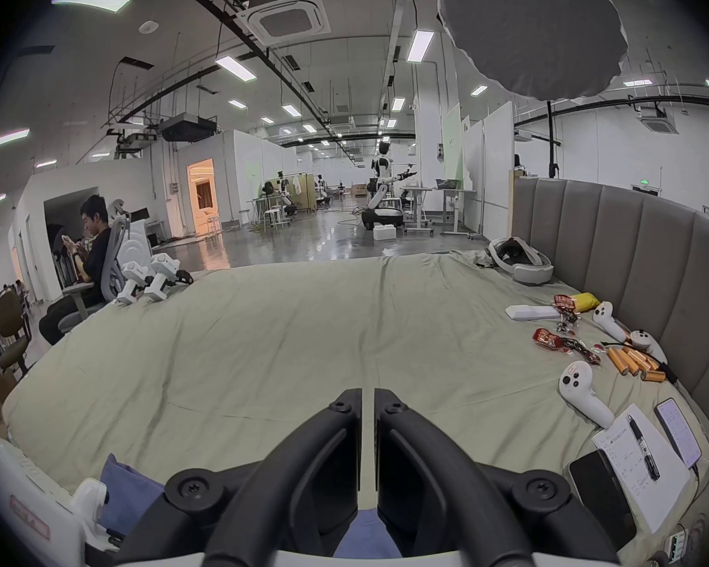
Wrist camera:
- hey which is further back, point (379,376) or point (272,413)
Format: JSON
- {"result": "point (379,376)"}
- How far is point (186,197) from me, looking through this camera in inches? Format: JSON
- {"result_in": 236.2}
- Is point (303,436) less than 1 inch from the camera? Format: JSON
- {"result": false}
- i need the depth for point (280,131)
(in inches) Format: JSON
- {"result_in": 250.8}
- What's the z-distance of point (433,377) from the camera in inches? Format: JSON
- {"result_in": 14.2}
